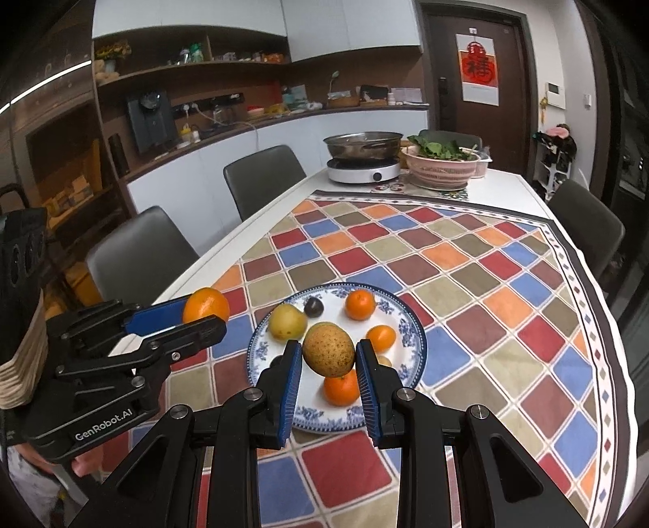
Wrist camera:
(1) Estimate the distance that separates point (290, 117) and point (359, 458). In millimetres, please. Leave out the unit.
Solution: 1819
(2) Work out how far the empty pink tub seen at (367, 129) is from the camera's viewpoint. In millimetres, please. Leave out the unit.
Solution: Empty pink tub not visible.
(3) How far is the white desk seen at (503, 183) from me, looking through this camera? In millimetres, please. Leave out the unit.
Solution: 696
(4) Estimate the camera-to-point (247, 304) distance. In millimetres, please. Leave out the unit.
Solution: 384
